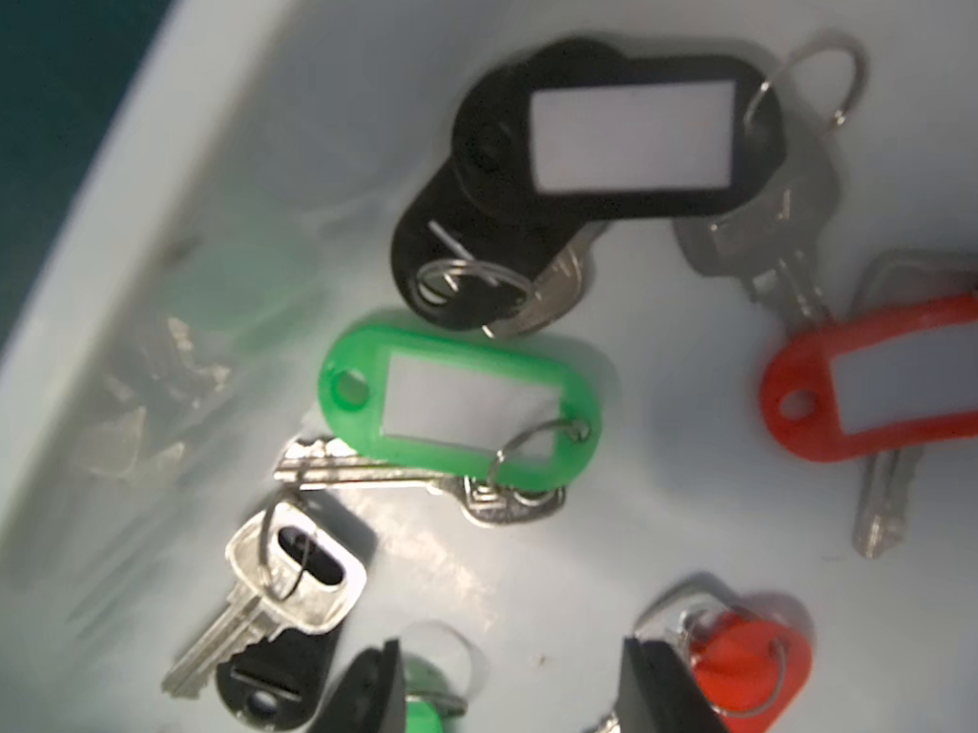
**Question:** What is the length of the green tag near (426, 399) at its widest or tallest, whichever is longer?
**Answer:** 0.048 m

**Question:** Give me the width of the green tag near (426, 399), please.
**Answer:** 0.022 m

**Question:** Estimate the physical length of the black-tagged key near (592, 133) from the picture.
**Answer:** 0.048 m

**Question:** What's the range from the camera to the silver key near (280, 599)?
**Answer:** 0.124 m

